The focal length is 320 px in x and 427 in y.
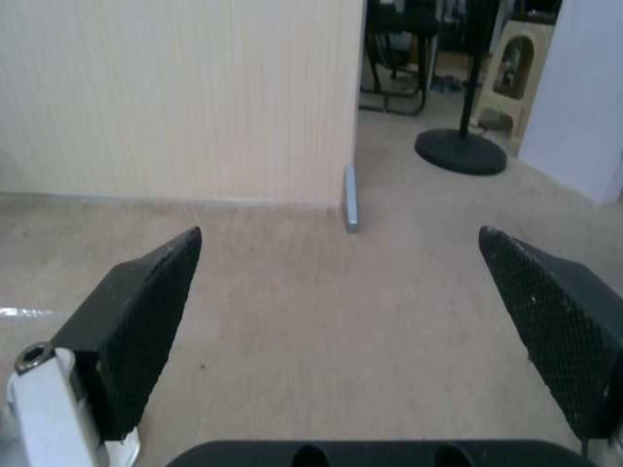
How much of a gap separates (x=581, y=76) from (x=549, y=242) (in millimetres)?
564

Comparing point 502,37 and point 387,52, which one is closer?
point 502,37

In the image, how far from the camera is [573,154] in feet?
3.89

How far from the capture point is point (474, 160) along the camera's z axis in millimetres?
1319

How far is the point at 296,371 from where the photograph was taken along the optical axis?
584 millimetres

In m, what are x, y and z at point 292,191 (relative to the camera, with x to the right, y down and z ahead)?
(-0.067, -0.103, 1.030)

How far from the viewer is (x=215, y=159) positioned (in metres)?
0.98

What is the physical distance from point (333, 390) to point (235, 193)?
2.083 feet

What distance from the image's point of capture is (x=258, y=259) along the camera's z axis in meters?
0.82

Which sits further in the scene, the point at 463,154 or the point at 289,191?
the point at 463,154

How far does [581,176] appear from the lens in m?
1.17

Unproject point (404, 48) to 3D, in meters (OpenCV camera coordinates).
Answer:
(0.795, -1.207, 2.749)

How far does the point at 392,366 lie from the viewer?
0.60 m

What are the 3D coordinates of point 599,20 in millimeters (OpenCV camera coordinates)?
(983, -551, 1087)

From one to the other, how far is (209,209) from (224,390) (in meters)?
0.55

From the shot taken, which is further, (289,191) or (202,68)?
(289,191)

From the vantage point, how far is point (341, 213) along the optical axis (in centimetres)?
101.2

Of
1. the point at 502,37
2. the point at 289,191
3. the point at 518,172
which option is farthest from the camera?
the point at 502,37

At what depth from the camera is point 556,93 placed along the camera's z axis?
1230 mm

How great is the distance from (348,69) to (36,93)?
88.6 cm

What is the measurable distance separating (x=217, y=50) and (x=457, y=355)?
80.2cm

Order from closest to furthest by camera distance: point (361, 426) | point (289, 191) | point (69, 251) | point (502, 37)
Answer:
point (361, 426)
point (69, 251)
point (289, 191)
point (502, 37)

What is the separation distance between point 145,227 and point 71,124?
331 millimetres
